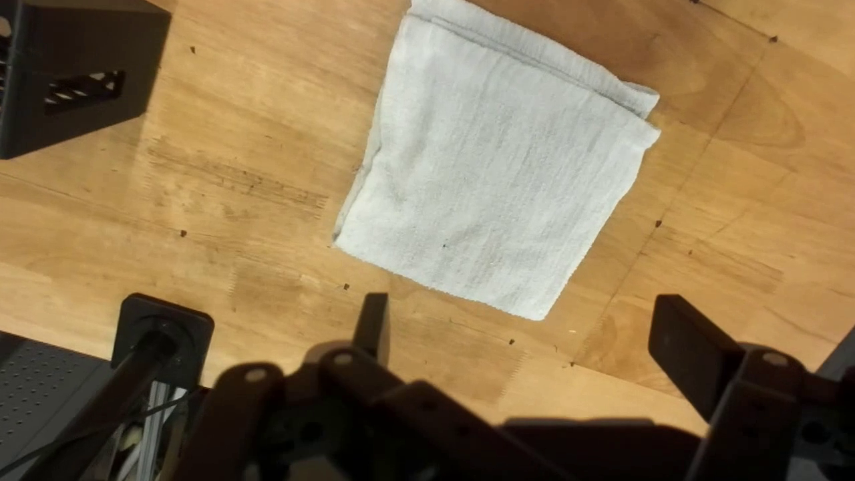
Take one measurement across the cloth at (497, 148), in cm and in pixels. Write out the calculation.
Physical size: about 21.0 cm
Edges: (434, 288), (548, 39)
Size in the image = sqrt((548 - 434)^2 + (288 - 39)^2) = 274 px
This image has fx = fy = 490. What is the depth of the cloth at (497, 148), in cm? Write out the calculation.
Distance = focal length * physical size / size in the image = 490 * 21.0 / 274 = 37.6 cm
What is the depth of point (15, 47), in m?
0.221
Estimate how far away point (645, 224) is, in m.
0.412
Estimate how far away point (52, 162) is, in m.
0.377
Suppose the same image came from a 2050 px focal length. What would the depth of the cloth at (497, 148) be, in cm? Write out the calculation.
Distance = focal length * physical size / size in the image = 2050 * 21.0 / 274 = 157.1 cm
